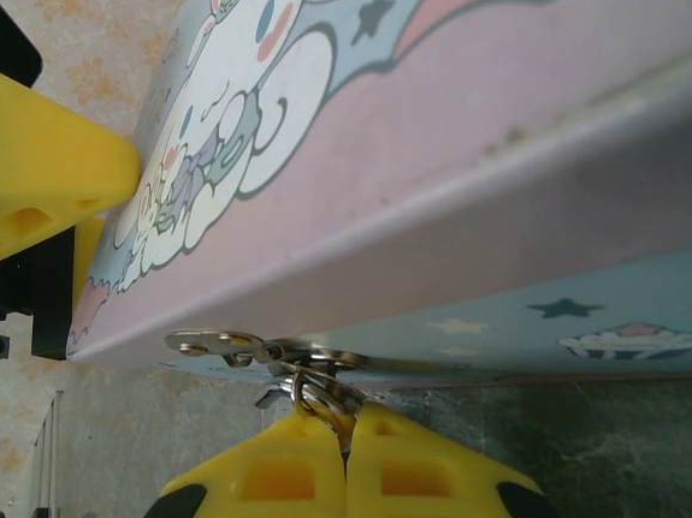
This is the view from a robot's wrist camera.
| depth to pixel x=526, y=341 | 0.07 m. |
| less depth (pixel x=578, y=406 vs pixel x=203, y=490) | Pixel x=203, y=490. |
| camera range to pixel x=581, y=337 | 0.06 m. |
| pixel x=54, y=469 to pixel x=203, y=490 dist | 0.53 m. |
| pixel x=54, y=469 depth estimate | 0.48 m. |
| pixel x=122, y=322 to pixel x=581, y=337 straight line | 0.08 m. |
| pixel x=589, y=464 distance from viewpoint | 0.08 m. |
